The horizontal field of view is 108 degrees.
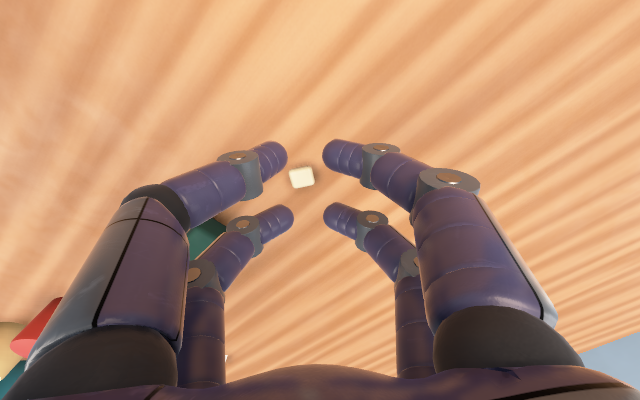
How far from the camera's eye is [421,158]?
22.0cm

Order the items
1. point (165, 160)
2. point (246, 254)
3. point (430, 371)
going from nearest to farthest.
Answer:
point (430, 371) < point (246, 254) < point (165, 160)

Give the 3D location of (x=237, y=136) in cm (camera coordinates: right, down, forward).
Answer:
(-7.0, -5.4, 19.9)

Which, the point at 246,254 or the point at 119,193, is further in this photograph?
the point at 119,193

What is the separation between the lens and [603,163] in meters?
0.236

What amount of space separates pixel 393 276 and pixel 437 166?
149 millimetres

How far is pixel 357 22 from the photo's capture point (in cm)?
16.2

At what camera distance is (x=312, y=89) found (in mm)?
183

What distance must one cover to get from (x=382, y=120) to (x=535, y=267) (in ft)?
1.013

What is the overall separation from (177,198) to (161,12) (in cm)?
14.8

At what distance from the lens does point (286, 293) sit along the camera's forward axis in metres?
0.314

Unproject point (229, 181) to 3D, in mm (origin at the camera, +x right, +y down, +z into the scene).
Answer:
(-39, -8, 101)

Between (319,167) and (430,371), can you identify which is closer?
(430,371)

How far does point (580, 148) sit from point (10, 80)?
1.556 ft

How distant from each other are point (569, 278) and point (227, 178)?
47.5 centimetres

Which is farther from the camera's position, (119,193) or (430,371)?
(119,193)

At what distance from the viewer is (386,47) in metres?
0.171

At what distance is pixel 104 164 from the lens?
20.5cm

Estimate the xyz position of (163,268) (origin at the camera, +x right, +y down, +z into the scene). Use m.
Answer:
(-0.037, 0.016, 0.056)

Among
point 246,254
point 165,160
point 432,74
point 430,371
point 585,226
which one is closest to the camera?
point 430,371

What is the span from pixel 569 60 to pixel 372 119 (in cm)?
15.6

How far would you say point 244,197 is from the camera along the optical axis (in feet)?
0.374

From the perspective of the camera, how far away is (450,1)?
0.523ft
